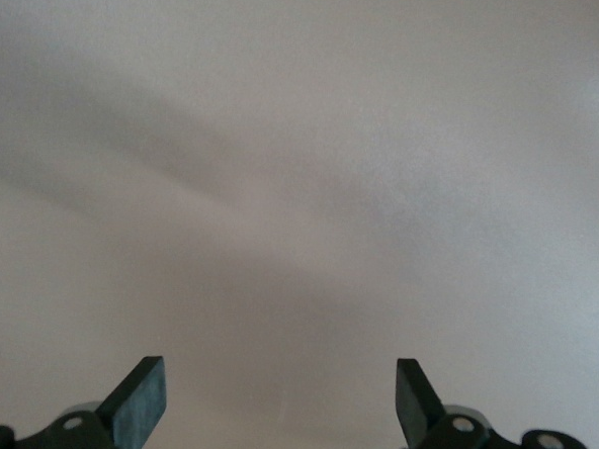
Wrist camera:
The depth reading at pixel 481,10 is 251 millimetres.
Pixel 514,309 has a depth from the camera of 343 millimetres.
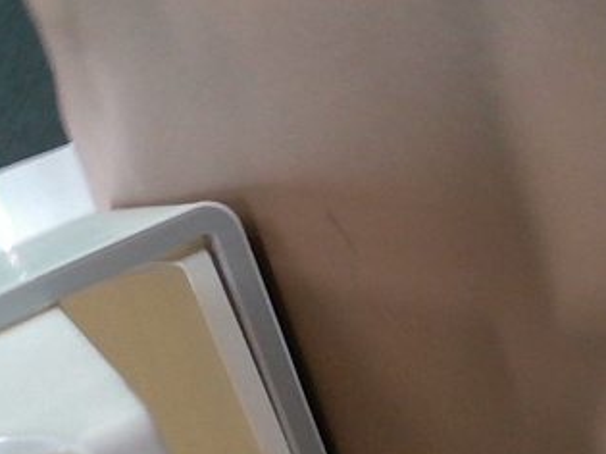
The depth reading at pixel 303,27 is 205 millimetres.
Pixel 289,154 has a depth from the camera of 247 millimetres.
